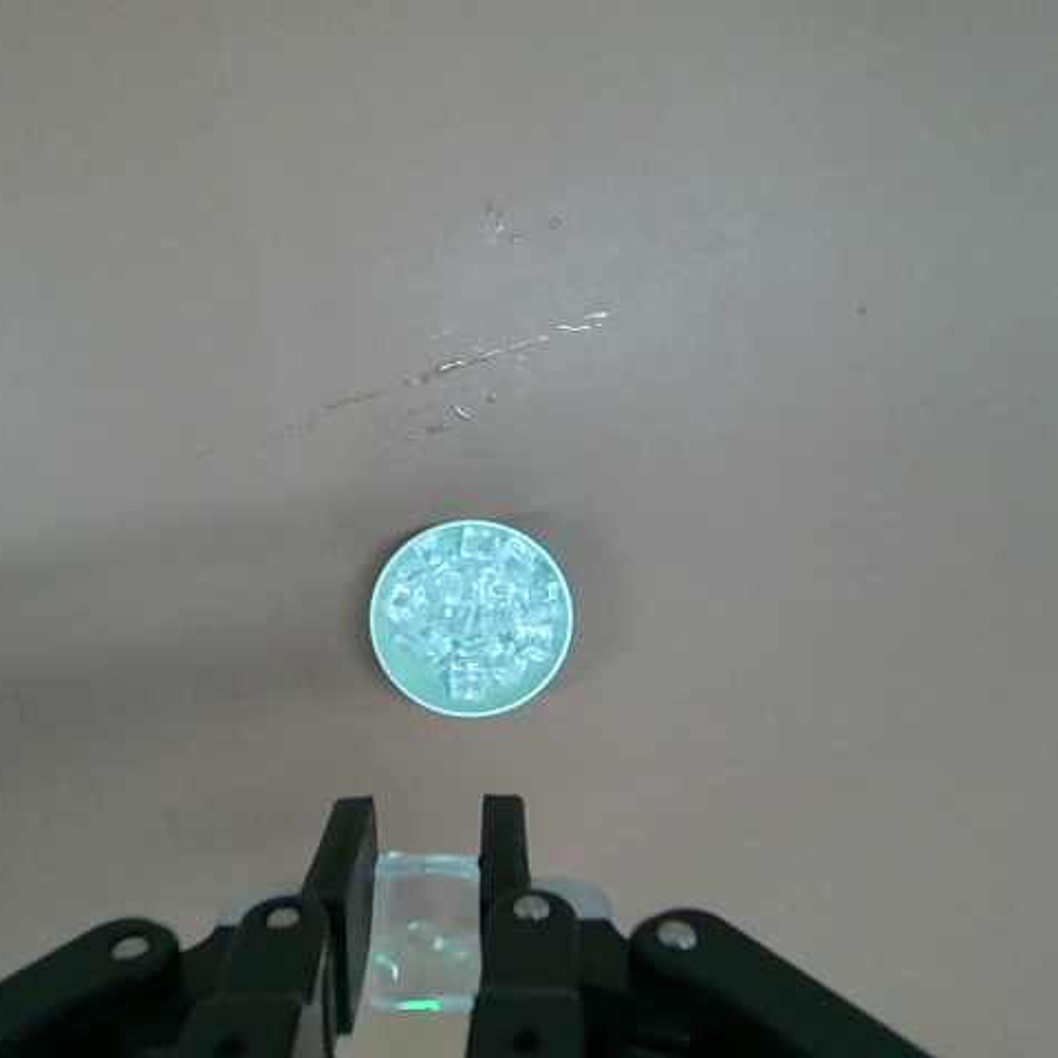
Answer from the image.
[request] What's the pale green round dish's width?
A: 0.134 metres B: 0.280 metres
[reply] A
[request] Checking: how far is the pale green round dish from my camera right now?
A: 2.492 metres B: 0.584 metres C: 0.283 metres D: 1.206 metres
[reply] B
